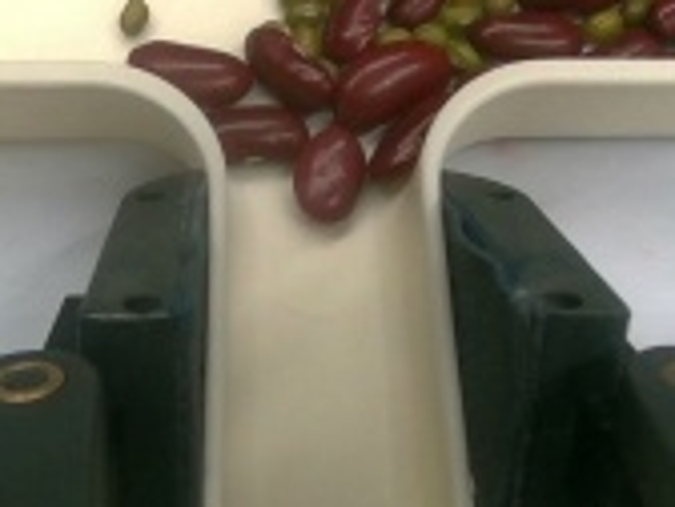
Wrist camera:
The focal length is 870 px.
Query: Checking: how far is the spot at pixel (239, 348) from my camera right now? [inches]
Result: 3.8 inches
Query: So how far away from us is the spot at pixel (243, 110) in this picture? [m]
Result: 0.103 meters
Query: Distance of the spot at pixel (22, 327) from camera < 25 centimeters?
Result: yes
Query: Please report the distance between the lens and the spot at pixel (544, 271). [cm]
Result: 6.7 centimeters
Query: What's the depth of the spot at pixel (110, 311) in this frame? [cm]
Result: 5.9 centimeters
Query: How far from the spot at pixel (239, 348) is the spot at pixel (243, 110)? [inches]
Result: 1.1 inches
